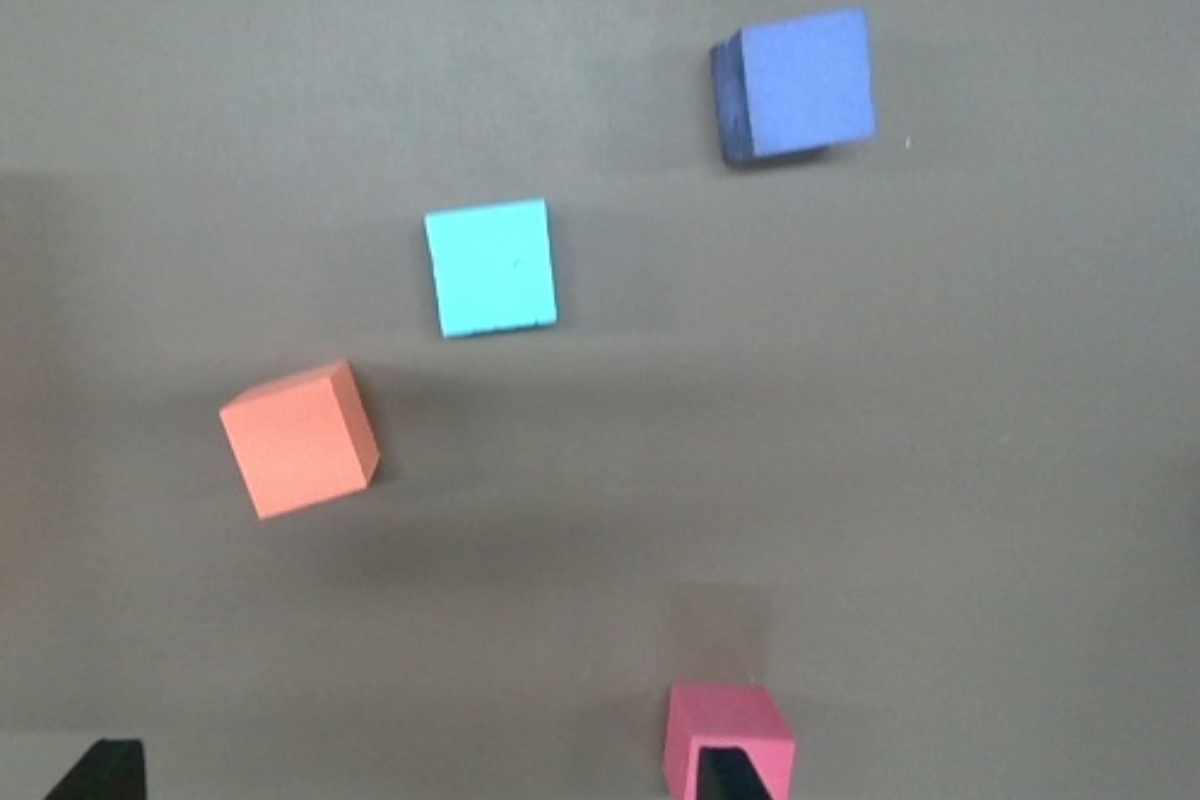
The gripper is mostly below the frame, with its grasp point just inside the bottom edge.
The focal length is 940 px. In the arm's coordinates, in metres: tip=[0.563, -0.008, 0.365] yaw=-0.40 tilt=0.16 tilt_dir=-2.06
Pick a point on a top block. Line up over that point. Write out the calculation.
Top block: at (791, 78)
Spot straight below the gripper: (474, 362)
Gap right in the image ≈ 0.153 m
Gap up in the image ≈ 0.143 m
Image right, in the arm's axes = (cos(yaw), sin(yaw)) = (cos(-0.40), sin(-0.40)) = (0.921, -0.389)
Image up, in the arm's axes = (-sin(yaw), cos(yaw)) = (0.389, 0.921)
Move = gap right * image right + gap up * image up = 0.153 * (0.921, -0.389) + 0.143 * (0.389, 0.921) = (0.197, 0.072) m
Goal = tip + move = (0.563, -0.008) + (0.197, 0.072) = (0.760, 0.064) m
Distance to move = sqrt(0.197^2 + 0.072^2) = 0.210 m
Already lined up (within 0.02 m)? 0.210 >= 0.02, so no
